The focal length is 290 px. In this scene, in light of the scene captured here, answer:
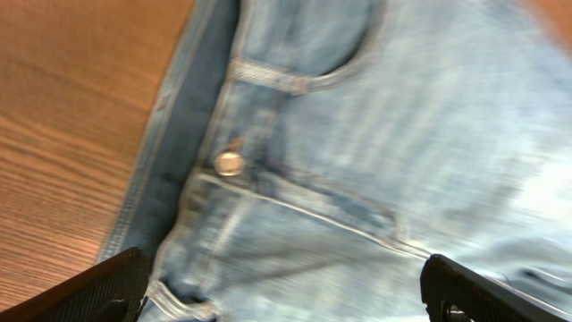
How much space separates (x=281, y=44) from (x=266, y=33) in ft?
0.038

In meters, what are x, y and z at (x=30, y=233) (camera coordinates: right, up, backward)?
(-0.173, -0.048, -0.193)

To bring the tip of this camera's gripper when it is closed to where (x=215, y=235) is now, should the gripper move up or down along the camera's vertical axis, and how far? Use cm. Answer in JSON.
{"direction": "down", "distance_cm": 2.3}

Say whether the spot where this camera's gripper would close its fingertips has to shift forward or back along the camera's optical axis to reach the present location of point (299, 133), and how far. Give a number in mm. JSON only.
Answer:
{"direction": "forward", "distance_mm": 121}

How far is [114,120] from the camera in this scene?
7.36 inches

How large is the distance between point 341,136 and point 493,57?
14.4 cm

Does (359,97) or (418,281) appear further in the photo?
(418,281)

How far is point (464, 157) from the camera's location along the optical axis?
0.253m

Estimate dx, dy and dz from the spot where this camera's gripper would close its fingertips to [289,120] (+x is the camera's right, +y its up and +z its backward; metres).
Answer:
(0.001, 0.064, -0.116)

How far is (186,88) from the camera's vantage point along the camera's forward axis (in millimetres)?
192

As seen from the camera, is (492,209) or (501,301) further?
(492,209)

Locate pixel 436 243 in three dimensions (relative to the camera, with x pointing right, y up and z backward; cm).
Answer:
(13.8, -7.7, -26.9)

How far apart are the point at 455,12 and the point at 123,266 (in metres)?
0.264

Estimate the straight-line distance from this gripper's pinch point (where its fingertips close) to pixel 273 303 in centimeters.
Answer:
17.6

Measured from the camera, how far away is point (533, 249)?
0.983 feet

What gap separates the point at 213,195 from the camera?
213 millimetres

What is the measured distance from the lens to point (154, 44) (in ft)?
0.595

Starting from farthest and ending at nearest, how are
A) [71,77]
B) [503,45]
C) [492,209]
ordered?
[492,209] > [503,45] > [71,77]

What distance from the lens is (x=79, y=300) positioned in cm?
6.5

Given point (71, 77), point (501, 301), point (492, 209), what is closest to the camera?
point (501, 301)

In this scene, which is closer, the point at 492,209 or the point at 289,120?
the point at 289,120

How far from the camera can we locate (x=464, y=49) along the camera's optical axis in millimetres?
228

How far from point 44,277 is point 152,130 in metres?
0.130

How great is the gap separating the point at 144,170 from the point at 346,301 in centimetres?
20.5

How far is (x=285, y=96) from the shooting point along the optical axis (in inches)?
8.15

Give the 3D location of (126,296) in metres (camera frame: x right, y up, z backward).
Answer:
(-0.047, -0.039, -0.084)
